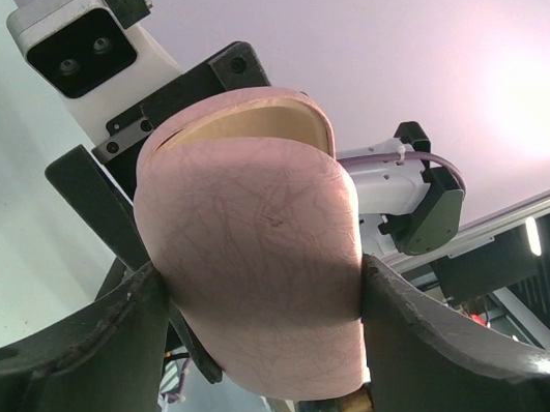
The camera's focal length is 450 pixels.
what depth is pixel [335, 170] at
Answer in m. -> about 0.104 metres
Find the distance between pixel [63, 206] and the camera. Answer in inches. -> about 21.2 inches
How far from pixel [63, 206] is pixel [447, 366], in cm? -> about 54.7 centimetres
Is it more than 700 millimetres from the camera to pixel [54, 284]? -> no
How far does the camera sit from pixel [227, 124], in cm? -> about 11.9 centimetres
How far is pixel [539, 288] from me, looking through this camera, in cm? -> about 421.2 centimetres
